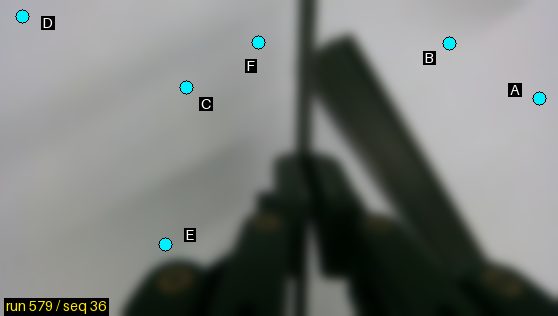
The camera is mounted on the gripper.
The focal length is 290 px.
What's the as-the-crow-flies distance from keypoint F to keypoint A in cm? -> 17.1 centimetres
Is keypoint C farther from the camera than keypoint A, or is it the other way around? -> keypoint A
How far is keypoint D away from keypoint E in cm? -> 12.7 centimetres
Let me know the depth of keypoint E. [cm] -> 14.4 centimetres
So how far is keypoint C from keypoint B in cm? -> 14.8 centimetres
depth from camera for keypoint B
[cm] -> 16.2 centimetres
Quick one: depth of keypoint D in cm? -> 13.3 centimetres
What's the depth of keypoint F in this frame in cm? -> 14.7 centimetres
